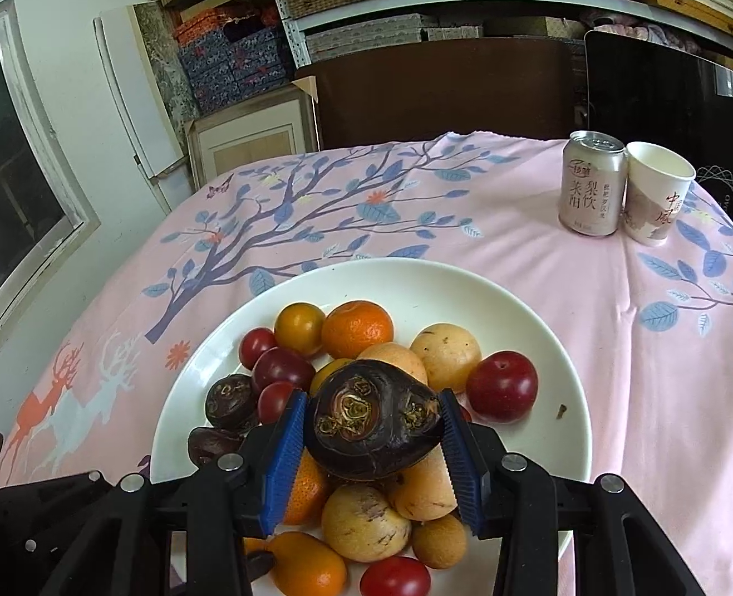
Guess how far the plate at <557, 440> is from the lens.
14.5 centimetres
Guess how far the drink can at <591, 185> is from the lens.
24.0 centimetres
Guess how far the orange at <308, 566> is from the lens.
11.2 centimetres
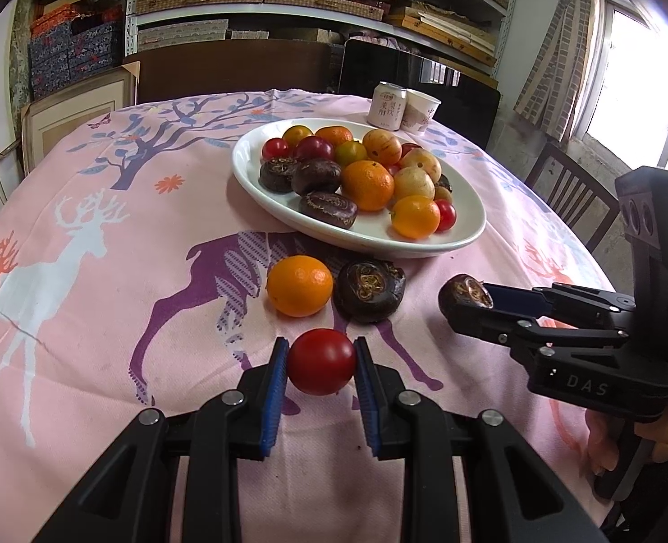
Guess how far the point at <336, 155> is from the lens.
26.3 centimetres
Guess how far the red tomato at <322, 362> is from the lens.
10.4 centimetres
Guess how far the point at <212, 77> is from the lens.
85.1 centimetres
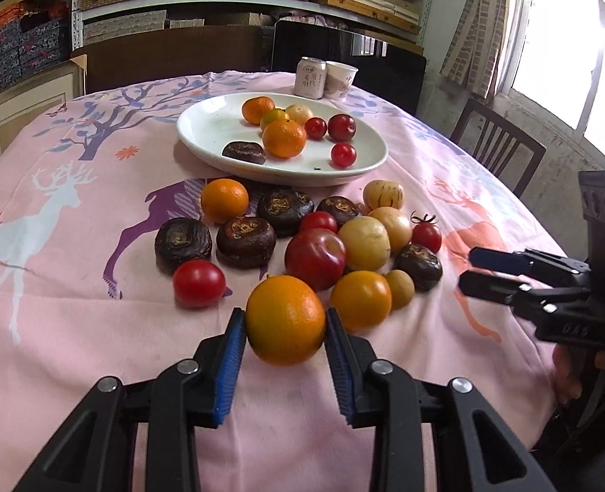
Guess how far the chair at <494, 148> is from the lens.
75.2 centimetres
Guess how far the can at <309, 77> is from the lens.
48.9 centimetres
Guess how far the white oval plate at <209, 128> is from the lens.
30.9 centimetres
